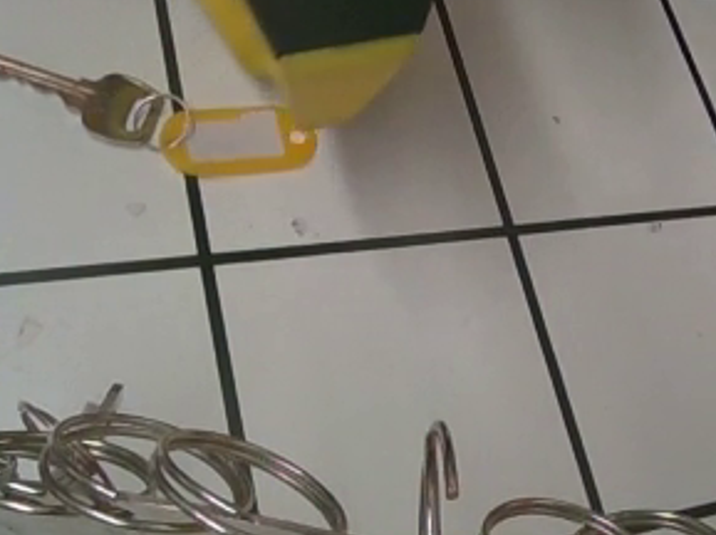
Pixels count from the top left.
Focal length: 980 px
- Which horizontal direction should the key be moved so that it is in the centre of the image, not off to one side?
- Right.
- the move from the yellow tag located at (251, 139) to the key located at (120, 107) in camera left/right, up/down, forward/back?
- Left 0.038 m; up 0.009 m; back 0.009 m.
